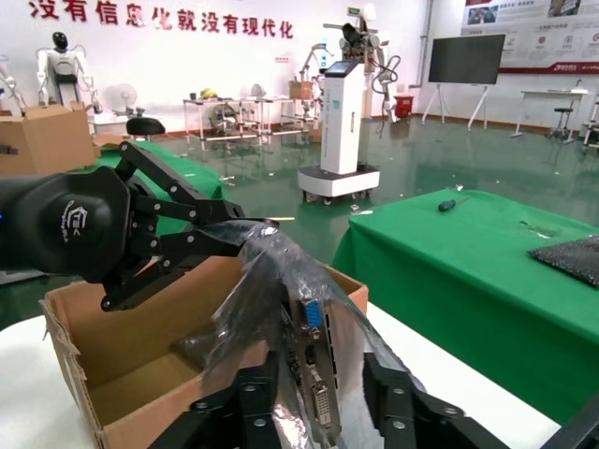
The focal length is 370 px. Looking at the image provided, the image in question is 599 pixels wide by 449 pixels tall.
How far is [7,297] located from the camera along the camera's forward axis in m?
2.04

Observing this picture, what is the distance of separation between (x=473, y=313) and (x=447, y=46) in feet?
22.32

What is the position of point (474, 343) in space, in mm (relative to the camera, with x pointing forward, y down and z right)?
(845, 271, 400)

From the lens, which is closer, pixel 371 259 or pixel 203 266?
pixel 203 266

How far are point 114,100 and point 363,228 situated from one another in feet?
17.41

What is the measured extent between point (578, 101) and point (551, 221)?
6113mm

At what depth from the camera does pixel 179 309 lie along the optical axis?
555 mm

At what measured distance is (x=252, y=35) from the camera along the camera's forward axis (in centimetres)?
580.6

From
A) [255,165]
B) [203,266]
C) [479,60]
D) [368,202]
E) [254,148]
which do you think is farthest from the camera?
[479,60]

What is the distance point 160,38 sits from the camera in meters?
5.23

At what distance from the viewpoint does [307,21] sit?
613.8 cm

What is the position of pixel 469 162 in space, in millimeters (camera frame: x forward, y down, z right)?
(4728, -838, 2173)

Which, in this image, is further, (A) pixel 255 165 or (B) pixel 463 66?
(B) pixel 463 66

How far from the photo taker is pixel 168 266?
0.773 feet

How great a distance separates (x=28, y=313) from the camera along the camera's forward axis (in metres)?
1.92

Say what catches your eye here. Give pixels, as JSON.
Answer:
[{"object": "graphics card", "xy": [313, 359]}]

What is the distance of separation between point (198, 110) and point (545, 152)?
16.887ft

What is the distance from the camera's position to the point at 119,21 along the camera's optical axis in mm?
4942
